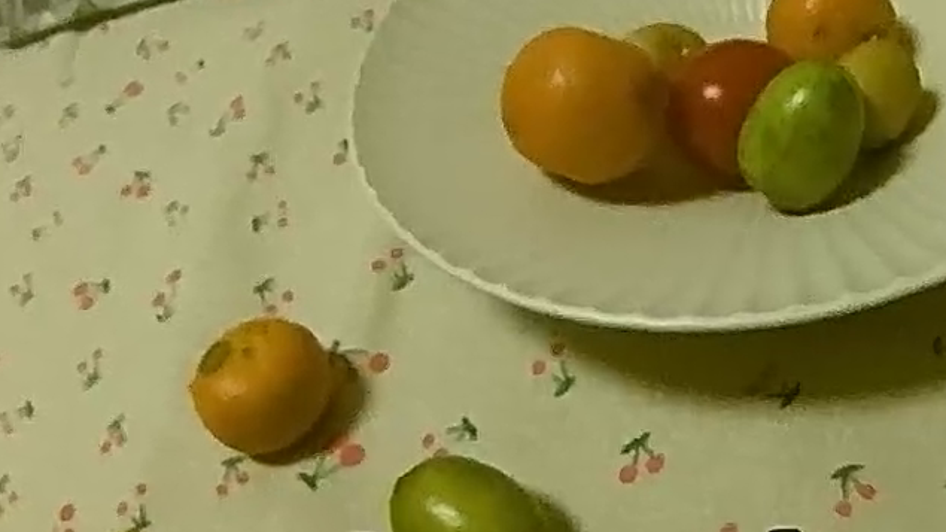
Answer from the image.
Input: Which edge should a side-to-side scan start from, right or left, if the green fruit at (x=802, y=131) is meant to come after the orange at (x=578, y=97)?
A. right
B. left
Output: B. left
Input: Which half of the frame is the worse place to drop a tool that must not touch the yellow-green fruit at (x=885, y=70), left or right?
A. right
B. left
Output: A. right
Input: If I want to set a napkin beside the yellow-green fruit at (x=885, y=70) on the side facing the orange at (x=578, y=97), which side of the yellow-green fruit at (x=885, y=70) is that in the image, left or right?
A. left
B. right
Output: A. left
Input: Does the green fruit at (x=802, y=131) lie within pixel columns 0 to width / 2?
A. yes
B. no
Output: B. no
